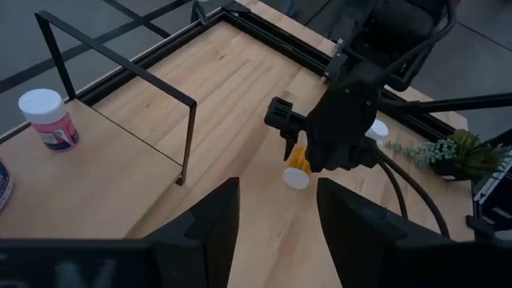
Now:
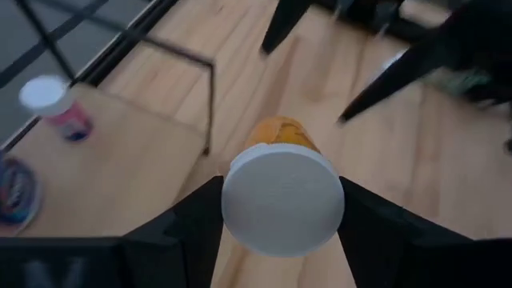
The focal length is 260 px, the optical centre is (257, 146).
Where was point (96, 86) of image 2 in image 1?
[90, 106]
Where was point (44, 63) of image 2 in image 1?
[48, 78]
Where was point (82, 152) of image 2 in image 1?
[60, 162]
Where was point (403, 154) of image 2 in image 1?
hidden
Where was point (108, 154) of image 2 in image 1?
[85, 167]
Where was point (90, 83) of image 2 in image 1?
[85, 102]
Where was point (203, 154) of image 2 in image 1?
[176, 183]
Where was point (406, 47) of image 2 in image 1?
[380, 116]
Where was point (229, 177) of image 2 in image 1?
moved
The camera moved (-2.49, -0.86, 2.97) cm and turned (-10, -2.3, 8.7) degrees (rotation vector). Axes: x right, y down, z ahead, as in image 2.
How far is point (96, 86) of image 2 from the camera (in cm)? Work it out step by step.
Same point in image 1: (90, 106)
Lens distortion: small
Without the rotation = (90, 106) rotated by (10, 2.3, -8.7) degrees = (91, 85)
Parallax in x = 91 - 96 = -5 px, too small to triangulate
Depth by eye ~ 40.1 cm
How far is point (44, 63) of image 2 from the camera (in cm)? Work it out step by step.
Same point in image 1: (48, 78)
Lens distortion: small
Without the rotation = (48, 78) rotated by (10, 2.3, -8.7) degrees = (43, 63)
Parallax in x = 43 - 44 = -1 px, too small to triangulate
Depth by eye ~ 138.2 cm
